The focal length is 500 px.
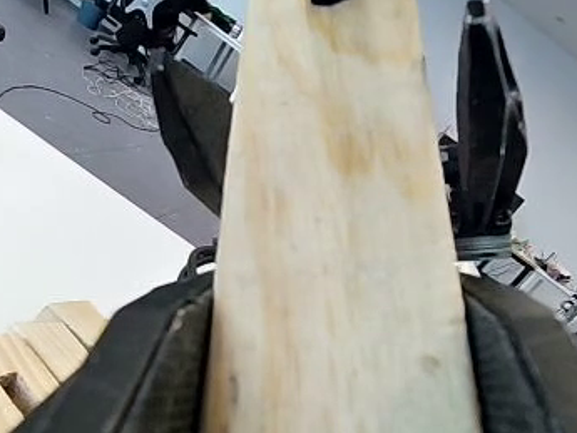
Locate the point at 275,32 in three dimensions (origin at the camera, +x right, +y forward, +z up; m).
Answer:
(-0.002, 0.102, 0.036)

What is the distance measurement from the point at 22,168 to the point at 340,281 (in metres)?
0.593

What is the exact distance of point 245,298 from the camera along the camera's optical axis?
3.17 inches

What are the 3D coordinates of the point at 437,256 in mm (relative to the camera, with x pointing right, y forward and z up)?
(24, 80, -7)

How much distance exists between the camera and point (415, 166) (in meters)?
0.087

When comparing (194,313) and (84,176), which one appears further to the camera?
(84,176)

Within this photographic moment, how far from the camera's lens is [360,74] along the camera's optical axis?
0.314ft

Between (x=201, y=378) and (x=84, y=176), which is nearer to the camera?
(x=201, y=378)

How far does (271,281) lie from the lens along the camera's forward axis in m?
0.081

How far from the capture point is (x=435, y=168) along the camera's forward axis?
0.285 ft

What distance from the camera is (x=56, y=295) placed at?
441mm

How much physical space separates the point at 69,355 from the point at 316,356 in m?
0.325

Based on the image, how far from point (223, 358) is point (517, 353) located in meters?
0.042

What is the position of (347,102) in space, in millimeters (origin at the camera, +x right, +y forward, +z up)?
(11, 93, 21)

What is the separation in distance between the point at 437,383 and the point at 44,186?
0.587 metres

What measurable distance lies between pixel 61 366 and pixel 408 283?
322 millimetres

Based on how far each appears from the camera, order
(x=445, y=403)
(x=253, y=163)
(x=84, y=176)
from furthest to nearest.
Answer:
(x=84, y=176) > (x=253, y=163) > (x=445, y=403)

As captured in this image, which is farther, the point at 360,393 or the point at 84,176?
the point at 84,176

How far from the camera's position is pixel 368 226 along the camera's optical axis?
8.3cm

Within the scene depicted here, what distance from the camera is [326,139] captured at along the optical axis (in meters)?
0.091

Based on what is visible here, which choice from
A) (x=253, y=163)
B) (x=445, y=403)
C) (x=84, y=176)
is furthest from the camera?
(x=84, y=176)

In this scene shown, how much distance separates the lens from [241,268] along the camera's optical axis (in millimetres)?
83

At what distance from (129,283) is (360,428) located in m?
0.480
